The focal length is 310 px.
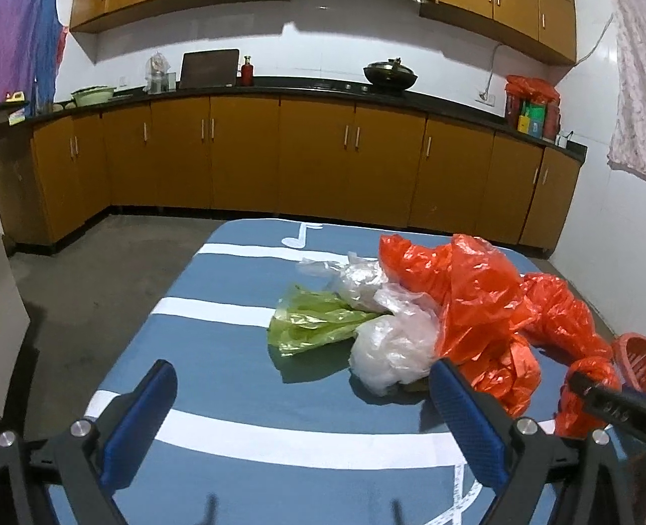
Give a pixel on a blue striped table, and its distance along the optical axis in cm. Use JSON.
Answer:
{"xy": [225, 392], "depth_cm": 20.5}

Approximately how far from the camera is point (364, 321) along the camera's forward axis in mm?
242

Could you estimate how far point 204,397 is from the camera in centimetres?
19.7

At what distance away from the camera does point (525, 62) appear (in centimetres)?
157.8

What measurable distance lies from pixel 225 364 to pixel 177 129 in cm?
161.2

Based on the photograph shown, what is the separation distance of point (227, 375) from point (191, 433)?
0.059m

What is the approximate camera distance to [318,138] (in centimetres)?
148.4

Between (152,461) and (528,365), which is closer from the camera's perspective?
(152,461)

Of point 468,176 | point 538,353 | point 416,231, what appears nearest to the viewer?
point 538,353

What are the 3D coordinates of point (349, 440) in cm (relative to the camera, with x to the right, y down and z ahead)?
(1.9, 11.8, 18.2)

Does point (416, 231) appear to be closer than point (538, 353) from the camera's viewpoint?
No

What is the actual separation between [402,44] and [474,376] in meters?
2.156

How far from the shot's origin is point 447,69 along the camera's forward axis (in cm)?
169.4

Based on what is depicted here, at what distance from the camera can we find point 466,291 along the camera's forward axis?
0.588ft

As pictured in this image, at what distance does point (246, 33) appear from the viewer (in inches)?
63.16

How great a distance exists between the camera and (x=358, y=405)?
0.209 m

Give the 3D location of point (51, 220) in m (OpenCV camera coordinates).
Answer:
(-1.388, -0.244, 1.128)

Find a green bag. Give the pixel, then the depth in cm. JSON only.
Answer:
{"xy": [313, 322], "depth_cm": 23.8}

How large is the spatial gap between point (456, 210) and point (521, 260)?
1.273 metres
